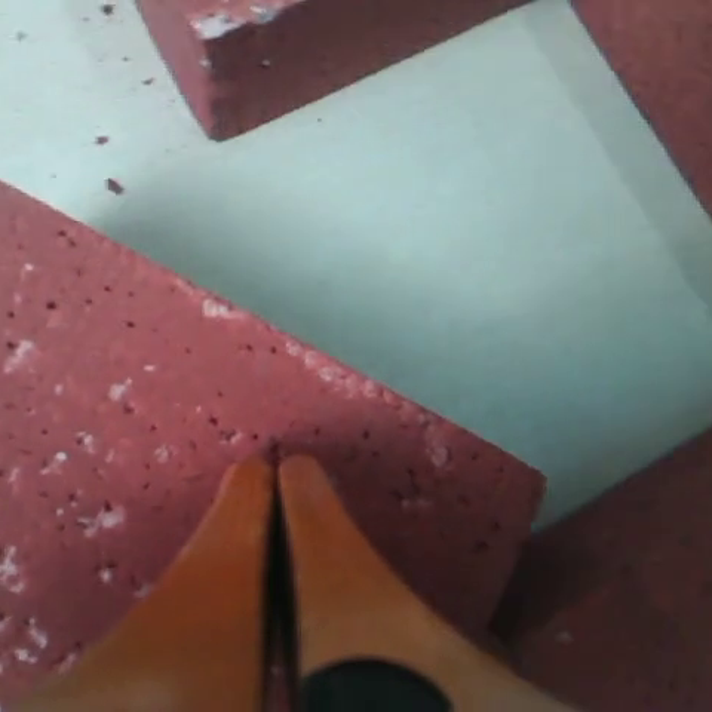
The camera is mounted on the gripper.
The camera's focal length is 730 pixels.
[INFO] forward end effector travel left to the back brick @ column 300, row 45: 7.5 centimetres
[INFO] the loose brick @ column 94, row 491 distance (gripper tips): 3.0 centimetres
[INFO] finger alignment to the back brick @ column 300, row 45: 0.6 centimetres to the right, then 7.3 centimetres up
